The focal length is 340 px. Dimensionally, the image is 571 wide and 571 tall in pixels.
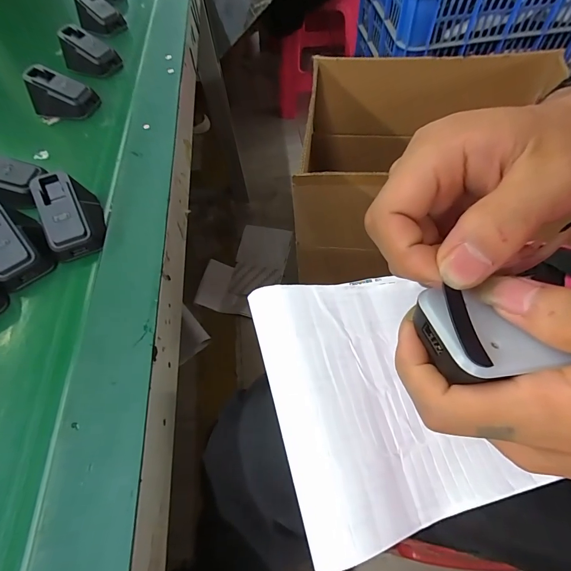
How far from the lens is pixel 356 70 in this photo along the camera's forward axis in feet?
2.37

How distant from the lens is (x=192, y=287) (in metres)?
1.09

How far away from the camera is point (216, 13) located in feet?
2.42

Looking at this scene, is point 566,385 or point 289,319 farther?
point 289,319

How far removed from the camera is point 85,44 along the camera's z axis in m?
0.43

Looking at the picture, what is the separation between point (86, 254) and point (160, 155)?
0.13 metres

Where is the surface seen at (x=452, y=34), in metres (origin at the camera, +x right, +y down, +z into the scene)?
(0.330, -0.494, 0.672)

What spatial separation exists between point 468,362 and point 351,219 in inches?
20.46

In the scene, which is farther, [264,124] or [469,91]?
[264,124]

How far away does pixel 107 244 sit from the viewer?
0.29m

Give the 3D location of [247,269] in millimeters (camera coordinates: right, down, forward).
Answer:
(-125, -54, 1134)

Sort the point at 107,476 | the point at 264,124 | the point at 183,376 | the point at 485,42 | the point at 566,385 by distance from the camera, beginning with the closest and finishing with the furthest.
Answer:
the point at 566,385
the point at 107,476
the point at 485,42
the point at 183,376
the point at 264,124

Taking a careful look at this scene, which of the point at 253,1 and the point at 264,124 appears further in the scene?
the point at 264,124

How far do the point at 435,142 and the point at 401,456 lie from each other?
0.19 meters

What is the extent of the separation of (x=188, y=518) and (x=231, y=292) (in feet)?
1.99

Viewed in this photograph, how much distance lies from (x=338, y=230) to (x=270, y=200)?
0.72 metres

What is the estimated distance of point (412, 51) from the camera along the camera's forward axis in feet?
2.24

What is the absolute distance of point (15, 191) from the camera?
1.011ft

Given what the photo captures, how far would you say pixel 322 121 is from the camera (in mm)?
825

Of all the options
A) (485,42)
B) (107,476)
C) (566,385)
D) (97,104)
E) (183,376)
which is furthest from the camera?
(183,376)

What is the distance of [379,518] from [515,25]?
0.89 metres

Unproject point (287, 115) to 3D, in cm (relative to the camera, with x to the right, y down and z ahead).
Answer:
(0.7, -79.8, 159.7)

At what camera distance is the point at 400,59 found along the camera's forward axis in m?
0.69
